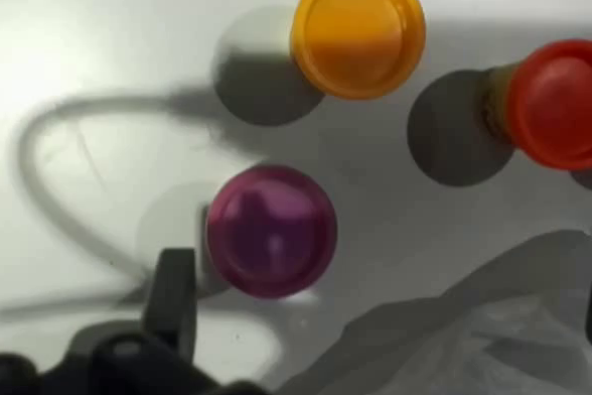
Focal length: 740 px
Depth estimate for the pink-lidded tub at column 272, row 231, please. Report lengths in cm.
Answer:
It's about 28.4 cm away.
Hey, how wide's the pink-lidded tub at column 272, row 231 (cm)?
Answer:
The pink-lidded tub at column 272, row 231: about 5.2 cm.
